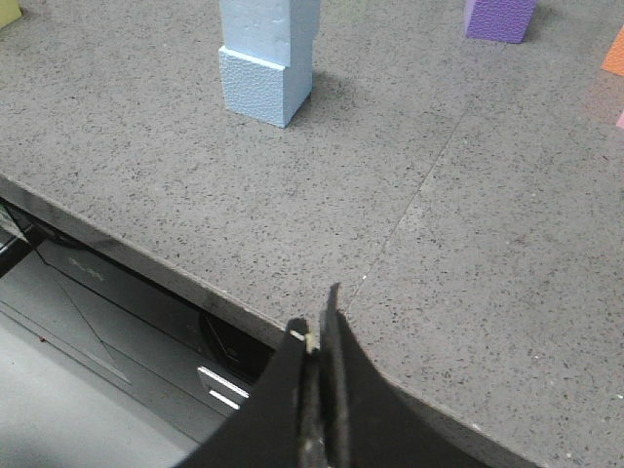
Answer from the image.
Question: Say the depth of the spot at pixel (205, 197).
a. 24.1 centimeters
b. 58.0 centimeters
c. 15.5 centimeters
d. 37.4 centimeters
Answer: d

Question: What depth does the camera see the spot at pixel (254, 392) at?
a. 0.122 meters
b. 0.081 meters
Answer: b

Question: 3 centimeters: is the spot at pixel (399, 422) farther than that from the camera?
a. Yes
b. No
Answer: a

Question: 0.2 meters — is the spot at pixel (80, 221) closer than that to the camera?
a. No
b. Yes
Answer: a

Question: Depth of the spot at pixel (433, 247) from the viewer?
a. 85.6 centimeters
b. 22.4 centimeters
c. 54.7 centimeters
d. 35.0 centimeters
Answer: d

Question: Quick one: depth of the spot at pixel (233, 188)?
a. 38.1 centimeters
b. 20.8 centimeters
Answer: a

